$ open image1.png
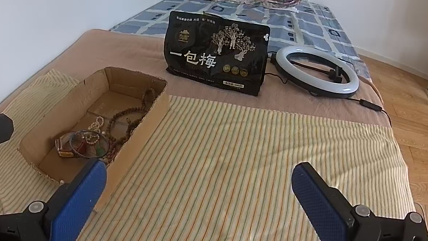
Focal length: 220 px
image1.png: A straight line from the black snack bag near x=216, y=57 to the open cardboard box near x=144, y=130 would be 23 centimeters long.
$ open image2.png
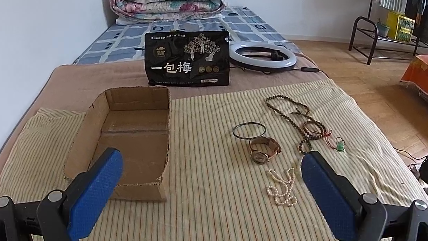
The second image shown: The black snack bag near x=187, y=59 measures 15 centimeters across.
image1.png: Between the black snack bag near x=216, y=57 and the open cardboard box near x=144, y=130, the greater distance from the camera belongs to the black snack bag.
